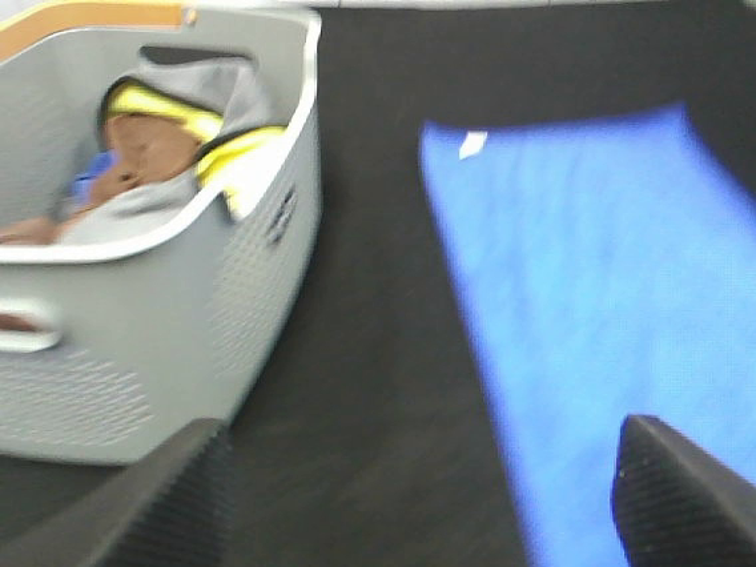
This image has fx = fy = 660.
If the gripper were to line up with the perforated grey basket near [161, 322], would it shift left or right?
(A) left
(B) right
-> A
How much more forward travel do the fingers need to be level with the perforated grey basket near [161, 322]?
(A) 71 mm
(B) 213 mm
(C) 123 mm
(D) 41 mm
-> B
